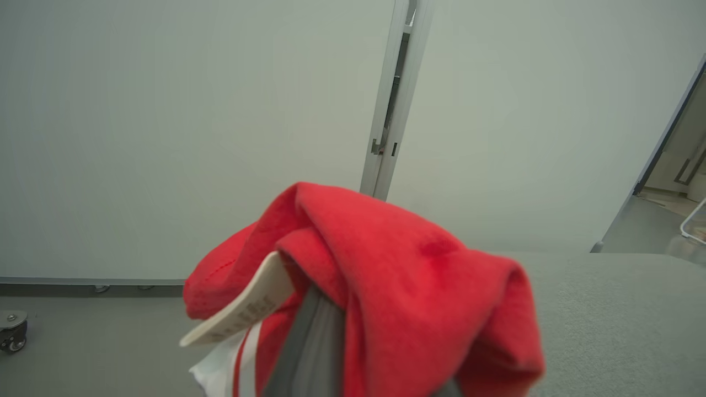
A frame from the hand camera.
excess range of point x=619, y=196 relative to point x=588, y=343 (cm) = 62.1
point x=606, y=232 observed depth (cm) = 101.0
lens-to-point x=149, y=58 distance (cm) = 49.1
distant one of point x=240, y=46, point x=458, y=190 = point x=458, y=190
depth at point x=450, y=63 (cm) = 63.2
